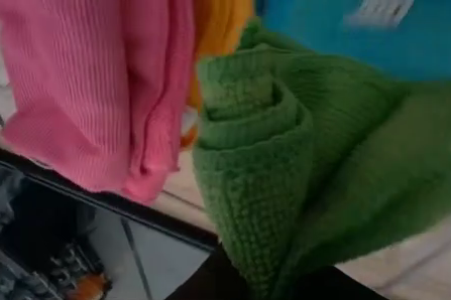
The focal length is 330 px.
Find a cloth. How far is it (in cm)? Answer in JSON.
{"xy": [99, 56], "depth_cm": 14.1}
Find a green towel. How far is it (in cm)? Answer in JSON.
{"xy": [332, 172], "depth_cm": 8.1}
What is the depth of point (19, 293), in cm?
250.4
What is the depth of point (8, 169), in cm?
48.5
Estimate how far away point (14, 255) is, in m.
1.926
